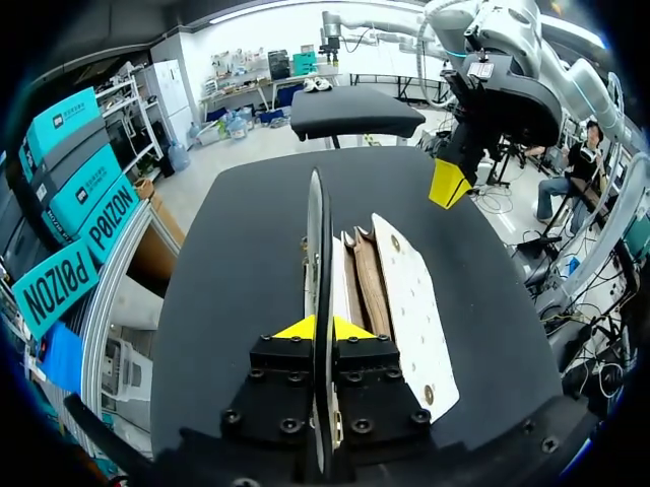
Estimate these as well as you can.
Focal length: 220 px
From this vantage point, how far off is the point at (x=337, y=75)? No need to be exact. About 329 cm
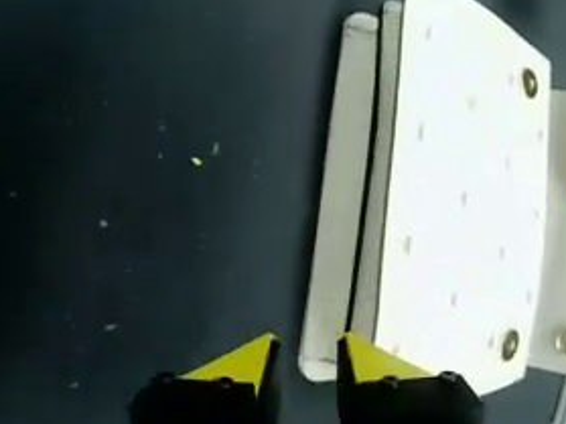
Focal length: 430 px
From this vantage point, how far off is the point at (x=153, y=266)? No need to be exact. About 16 cm
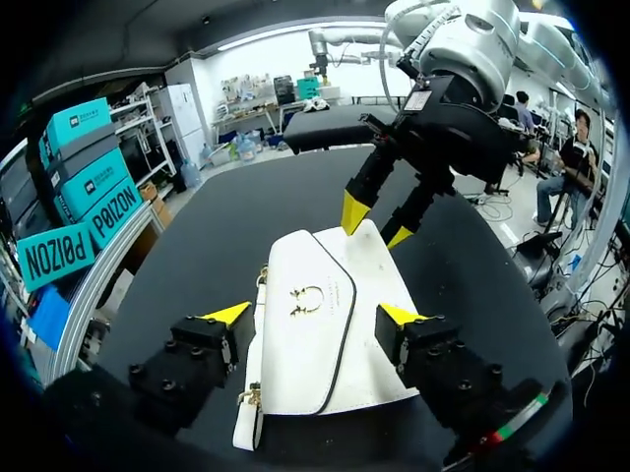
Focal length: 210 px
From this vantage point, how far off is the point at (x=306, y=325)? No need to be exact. About 16 cm
